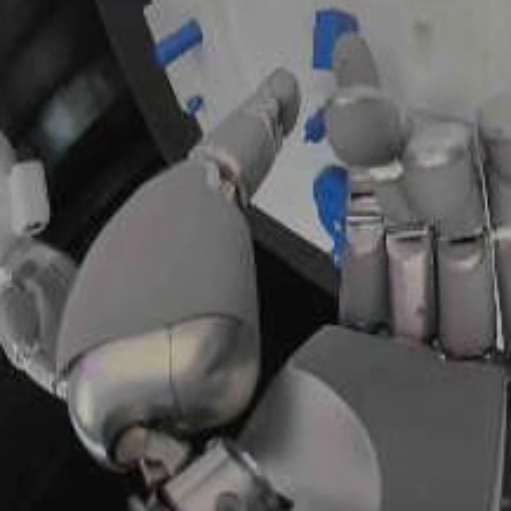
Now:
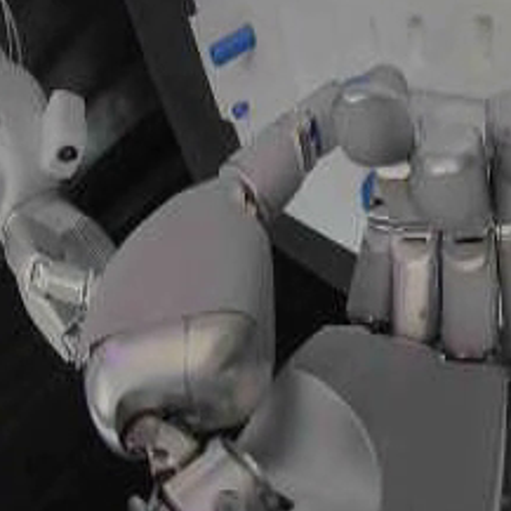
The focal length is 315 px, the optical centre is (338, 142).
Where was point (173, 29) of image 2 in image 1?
[131, 17]
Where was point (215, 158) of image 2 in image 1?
[180, 146]
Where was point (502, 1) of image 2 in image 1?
[442, 6]
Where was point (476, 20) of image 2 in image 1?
[415, 25]
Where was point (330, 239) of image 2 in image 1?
[292, 227]
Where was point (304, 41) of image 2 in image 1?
[248, 37]
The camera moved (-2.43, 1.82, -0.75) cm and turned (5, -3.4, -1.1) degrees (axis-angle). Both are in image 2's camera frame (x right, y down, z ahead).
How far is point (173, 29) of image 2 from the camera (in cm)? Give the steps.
Same point in image 1: (131, 17)
Lens distortion: too large to triangulate
Depth by eye: about 39.5 cm
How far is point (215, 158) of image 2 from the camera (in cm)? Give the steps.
Same point in image 1: (180, 146)
Lens distortion: too large to triangulate
Depth by eye: about 49.8 cm
